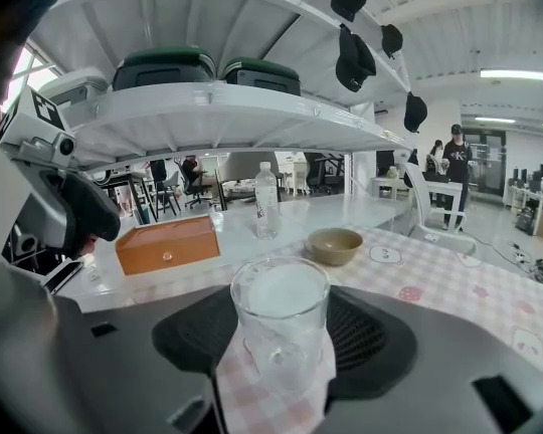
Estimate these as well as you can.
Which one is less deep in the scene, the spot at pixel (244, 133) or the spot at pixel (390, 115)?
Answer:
Looks like the spot at pixel (244, 133).
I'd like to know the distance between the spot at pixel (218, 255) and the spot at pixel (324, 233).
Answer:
About 0.270 metres apart.
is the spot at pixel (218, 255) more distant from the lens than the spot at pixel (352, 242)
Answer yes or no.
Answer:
yes
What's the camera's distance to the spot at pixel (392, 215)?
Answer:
I'd say 0.700 metres.
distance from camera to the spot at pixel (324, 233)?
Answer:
Depth: 0.355 metres.
